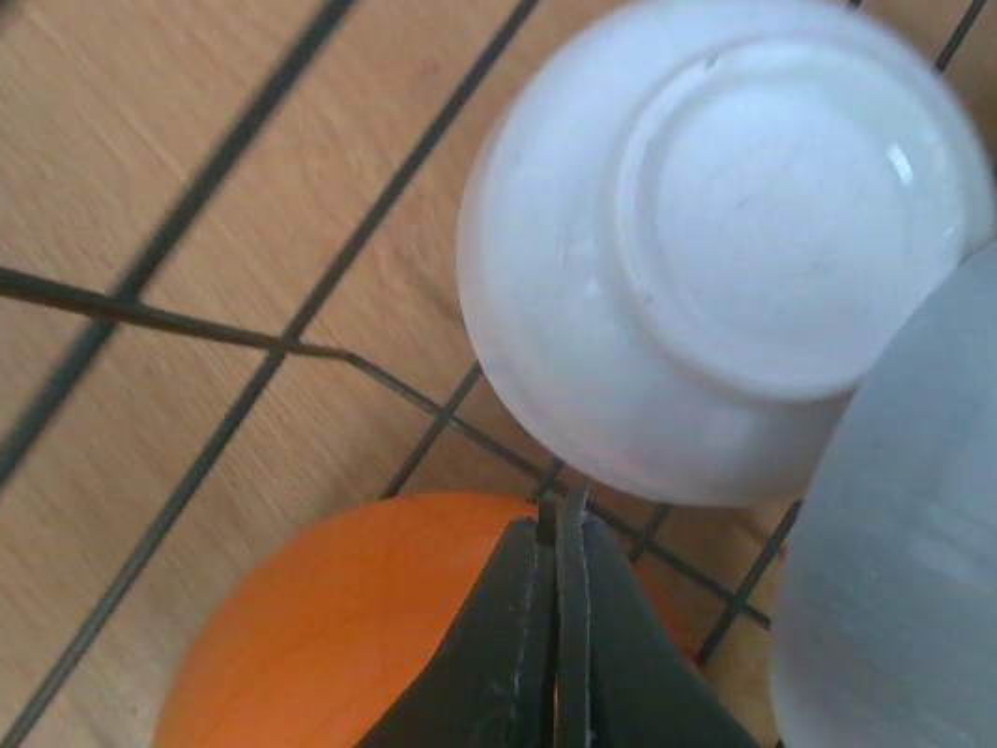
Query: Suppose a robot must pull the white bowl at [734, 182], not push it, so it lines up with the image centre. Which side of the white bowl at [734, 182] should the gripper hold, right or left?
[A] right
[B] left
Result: [B]
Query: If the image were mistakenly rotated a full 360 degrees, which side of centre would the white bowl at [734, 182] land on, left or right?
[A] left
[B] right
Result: [B]
